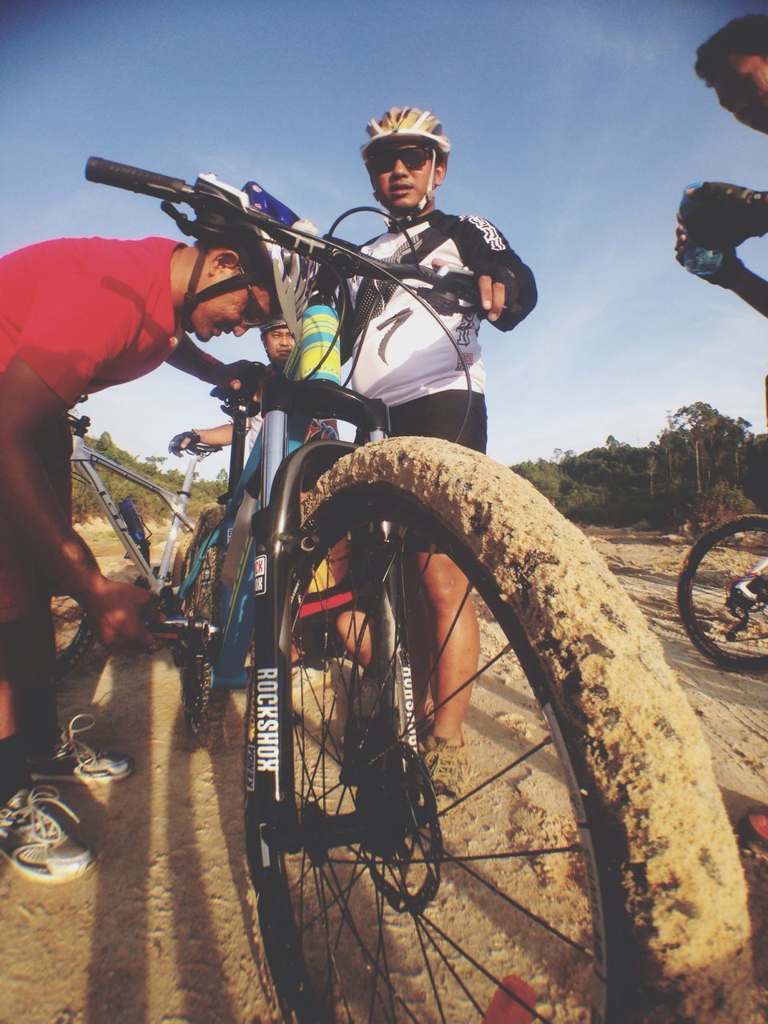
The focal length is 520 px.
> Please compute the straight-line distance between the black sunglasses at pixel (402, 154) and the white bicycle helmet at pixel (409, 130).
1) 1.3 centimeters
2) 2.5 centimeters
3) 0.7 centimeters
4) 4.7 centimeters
4
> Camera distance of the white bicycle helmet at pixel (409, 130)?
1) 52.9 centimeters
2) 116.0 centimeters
2
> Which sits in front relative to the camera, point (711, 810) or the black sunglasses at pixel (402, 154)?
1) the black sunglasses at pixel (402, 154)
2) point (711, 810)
2
